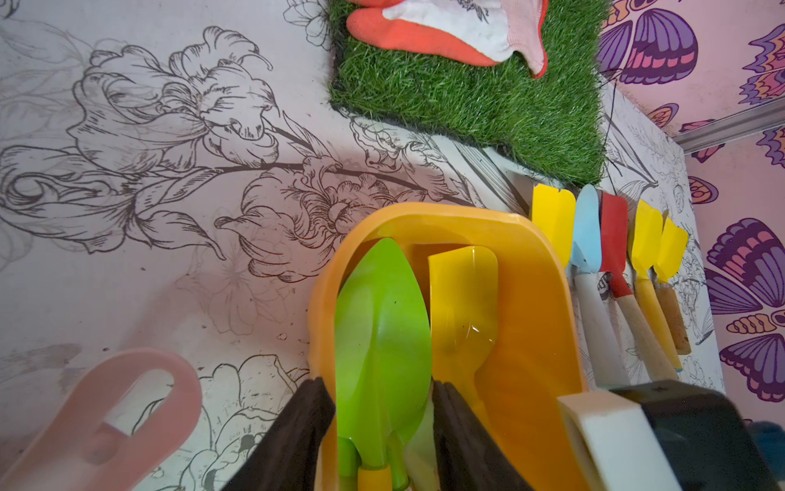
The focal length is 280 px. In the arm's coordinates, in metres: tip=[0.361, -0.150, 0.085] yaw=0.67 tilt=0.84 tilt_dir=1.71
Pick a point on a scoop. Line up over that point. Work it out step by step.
Scoop: pixel (382, 329)
Spot straight below the gripper: (353, 381)
Gap right in the image ≈ 0.013 m
Gap up in the image ≈ 0.019 m
Image right, in the arm's axes = (cos(yaw), sin(yaw)) = (cos(0.67), sin(0.67)) = (0.784, 0.621)
Image up, in the arm's axes = (-sin(yaw), cos(yaw)) = (-0.621, 0.784)
Move = gap right × image right + gap up × image up = 0.013 × (0.784, 0.621) + 0.019 × (-0.621, 0.784) = (-0.002, 0.023) m
Target = tip + move = (0.361, -0.150) + (-0.002, 0.023) = (0.359, -0.127) m
Length of the move = √((-0.002)² + 0.023²) = 0.023 m
Lined up before the move (within 0.02 m)? 0.023 ≥ 0.02, so no
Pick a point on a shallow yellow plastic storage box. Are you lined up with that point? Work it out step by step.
Shallow yellow plastic storage box: pixel (530, 370)
Spot straight below the gripper: (353, 381)
Gap right in the image ≈ 0.123 m
Gap up in the image ≈ -0.008 m, ignoring height (the point only appears above the landing spot because of the viewpoint)
Image right, in the arm's axes = (cos(yaw), sin(yaw)) = (cos(0.67), sin(0.67)) = (0.784, 0.621)
Image up, in the arm's axes = (-sin(yaw), cos(yaw)) = (-0.621, 0.784)
Move = gap right × image right + gap up × image up = 0.123 × (0.784, 0.621) + (-0.008) × (-0.621, 0.784) = (0.101, 0.070) m
Target = tip + move = (0.361, -0.150) + (0.101, 0.070) = (0.462, -0.080) m
Length of the move = √(0.101² + 0.070²) = 0.123 m
Lined up (within 0.02 m)? 0.123 ≥ 0.02, so no
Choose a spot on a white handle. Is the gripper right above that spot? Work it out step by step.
White handle: pixel (590, 293)
Spot straight below the gripper: (353, 381)
Gap right in the image ≈ 0.278 m
Gap up in the image ≈ 0.041 m
Image right, in the arm's axes = (cos(yaw), sin(yaw)) = (cos(0.67), sin(0.67)) = (0.784, 0.621)
Image up, in the arm's axes = (-sin(yaw), cos(yaw)) = (-0.621, 0.784)
Move = gap right × image right + gap up × image up = 0.278 × (0.784, 0.621) + 0.041 × (-0.621, 0.784) = (0.192, 0.205) m
Target = tip + move = (0.361, -0.150) + (0.192, 0.205) = (0.553, 0.055) m
Length of the move = √(0.192² + 0.205²) = 0.281 m
Lined up (within 0.02 m)? 0.281 ≥ 0.02, so no
